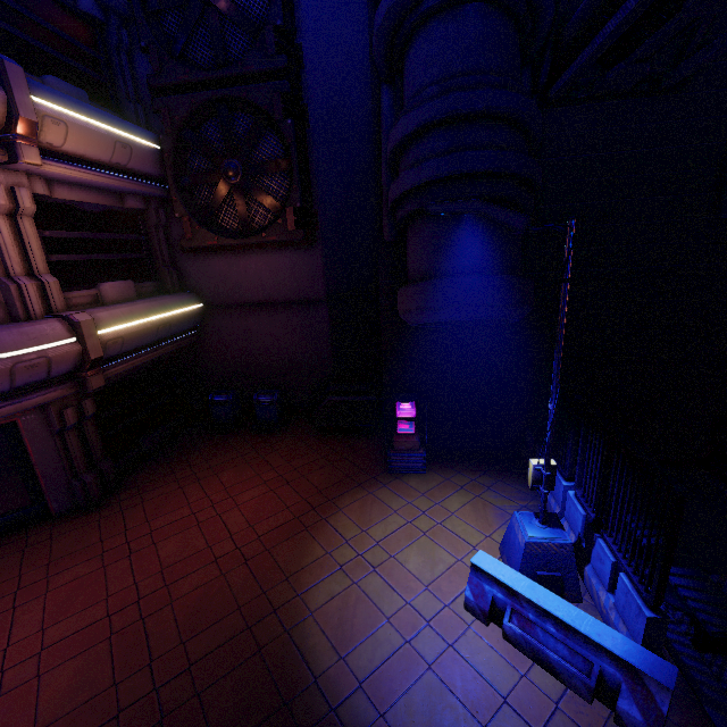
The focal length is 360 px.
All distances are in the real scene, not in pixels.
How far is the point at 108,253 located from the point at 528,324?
37.8 ft

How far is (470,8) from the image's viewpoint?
6164 millimetres

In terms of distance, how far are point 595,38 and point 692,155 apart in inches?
162

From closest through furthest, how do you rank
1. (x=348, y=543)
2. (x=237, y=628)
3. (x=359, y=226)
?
(x=237, y=628)
(x=348, y=543)
(x=359, y=226)

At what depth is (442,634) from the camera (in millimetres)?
5492

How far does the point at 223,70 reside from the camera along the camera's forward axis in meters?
9.65

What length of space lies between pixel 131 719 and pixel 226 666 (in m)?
1.19

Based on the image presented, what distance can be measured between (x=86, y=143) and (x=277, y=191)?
4.54 meters

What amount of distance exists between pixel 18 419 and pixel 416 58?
35.9ft

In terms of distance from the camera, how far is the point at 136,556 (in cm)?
736

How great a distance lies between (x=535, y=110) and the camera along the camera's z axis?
627 cm

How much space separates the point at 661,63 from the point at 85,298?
1419 centimetres

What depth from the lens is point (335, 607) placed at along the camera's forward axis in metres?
6.03

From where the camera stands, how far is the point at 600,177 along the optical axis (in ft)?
26.9

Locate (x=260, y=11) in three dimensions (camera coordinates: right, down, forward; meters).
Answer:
(-2.70, -9.24, 9.55)

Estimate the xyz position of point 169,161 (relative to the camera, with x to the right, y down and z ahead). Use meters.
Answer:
(-5.63, -5.86, 10.56)

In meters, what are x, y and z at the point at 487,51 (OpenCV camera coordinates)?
(2.13, -5.33, 6.21)

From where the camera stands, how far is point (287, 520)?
8.06 metres

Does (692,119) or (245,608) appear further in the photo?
(692,119)

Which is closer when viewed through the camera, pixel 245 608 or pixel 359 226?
pixel 245 608

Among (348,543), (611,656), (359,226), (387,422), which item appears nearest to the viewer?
(611,656)

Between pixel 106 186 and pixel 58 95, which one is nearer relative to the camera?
pixel 58 95

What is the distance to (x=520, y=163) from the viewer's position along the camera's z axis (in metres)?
6.06
